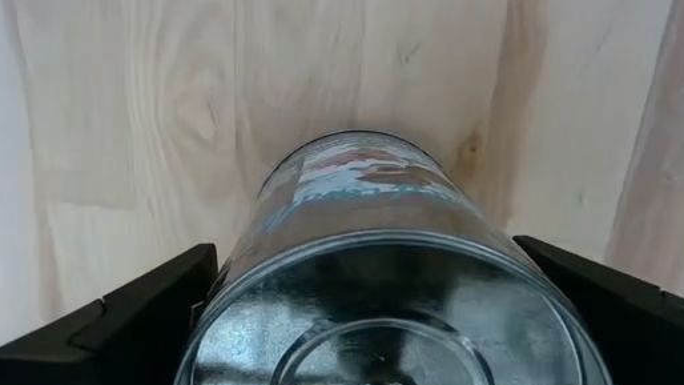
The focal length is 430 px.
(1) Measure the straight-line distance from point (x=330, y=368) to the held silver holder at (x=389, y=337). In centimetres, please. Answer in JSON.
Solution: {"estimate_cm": 1.1}
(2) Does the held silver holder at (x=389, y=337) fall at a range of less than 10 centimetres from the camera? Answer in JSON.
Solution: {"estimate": true}
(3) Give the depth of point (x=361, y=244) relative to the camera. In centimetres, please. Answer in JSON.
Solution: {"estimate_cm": 6.4}
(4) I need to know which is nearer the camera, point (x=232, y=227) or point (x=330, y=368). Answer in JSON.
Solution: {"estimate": "point (x=330, y=368)"}
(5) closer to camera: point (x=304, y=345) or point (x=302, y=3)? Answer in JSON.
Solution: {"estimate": "point (x=304, y=345)"}
